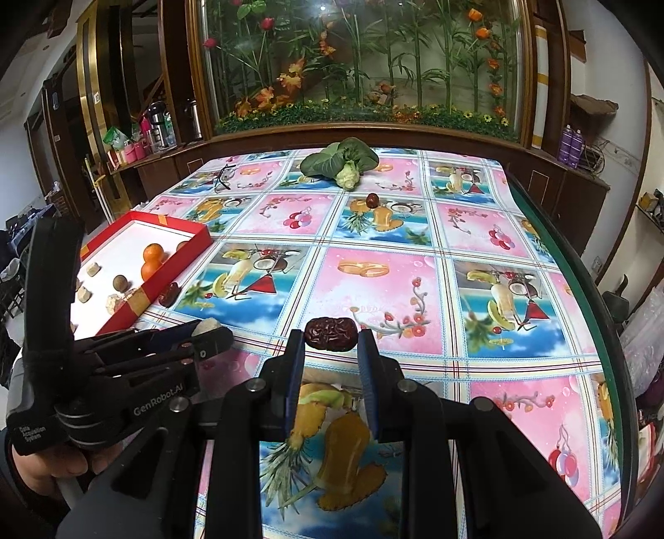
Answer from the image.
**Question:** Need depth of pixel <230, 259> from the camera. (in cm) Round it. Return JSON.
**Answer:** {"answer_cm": 29}

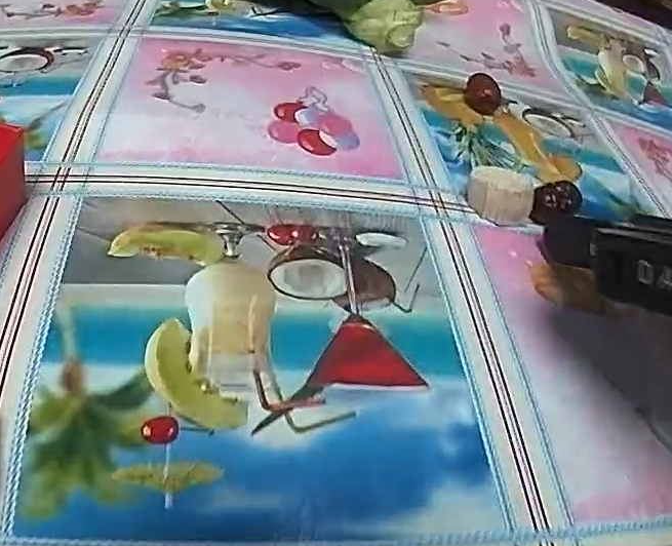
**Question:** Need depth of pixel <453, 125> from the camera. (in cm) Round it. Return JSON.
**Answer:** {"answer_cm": 30}

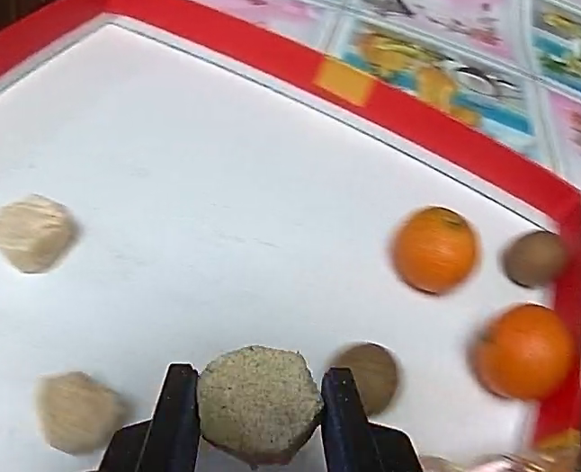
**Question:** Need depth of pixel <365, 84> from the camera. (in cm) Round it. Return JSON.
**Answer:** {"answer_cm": 24}

